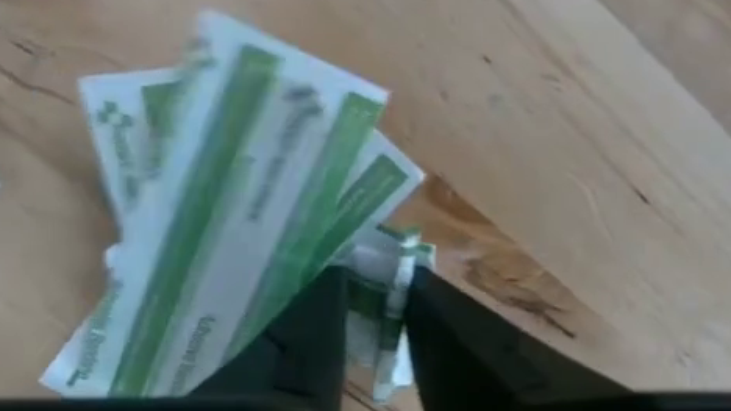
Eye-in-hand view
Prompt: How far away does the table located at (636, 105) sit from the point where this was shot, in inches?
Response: 3

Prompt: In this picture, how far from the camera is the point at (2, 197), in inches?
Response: 3

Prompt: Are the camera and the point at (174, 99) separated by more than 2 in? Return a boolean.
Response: true

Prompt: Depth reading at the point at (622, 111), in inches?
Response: 3

